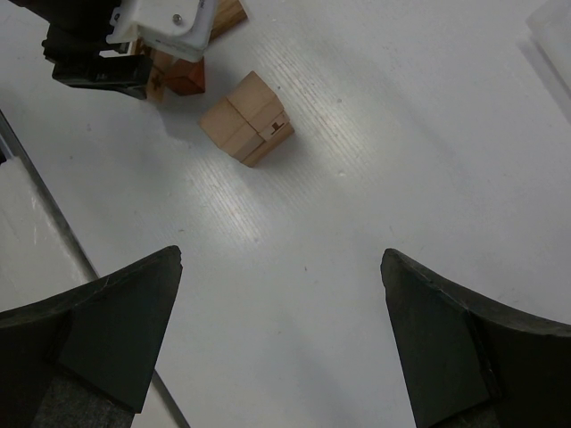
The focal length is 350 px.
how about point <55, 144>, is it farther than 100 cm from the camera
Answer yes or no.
no
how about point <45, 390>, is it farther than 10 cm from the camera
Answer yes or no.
no
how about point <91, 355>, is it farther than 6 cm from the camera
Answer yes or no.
yes
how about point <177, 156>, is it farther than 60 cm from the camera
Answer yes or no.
no
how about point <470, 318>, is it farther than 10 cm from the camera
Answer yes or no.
no
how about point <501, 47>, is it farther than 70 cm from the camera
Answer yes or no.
no
